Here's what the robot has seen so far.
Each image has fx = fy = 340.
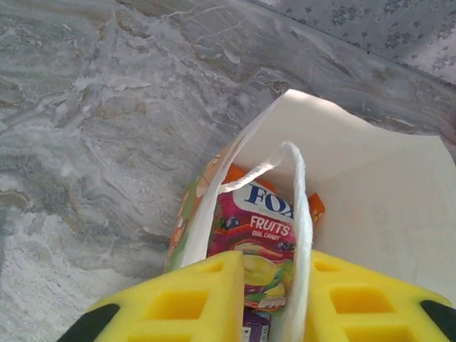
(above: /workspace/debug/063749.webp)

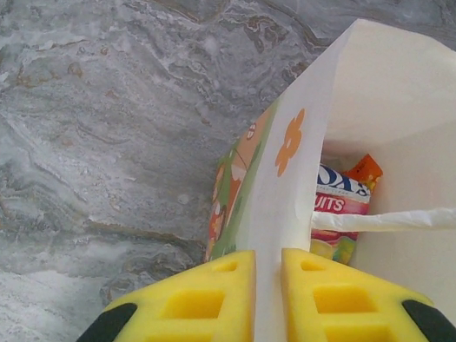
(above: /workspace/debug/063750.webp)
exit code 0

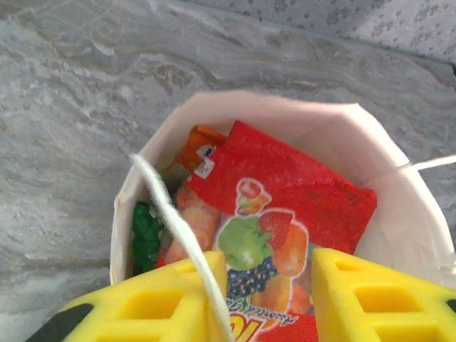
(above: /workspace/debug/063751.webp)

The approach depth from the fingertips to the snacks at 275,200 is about 12.1 cm.
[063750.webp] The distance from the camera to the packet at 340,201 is 28.0 cm.
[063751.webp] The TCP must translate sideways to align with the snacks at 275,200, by 0.6 cm right.
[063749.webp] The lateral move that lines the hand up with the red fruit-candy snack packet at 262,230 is 0.3 cm left.
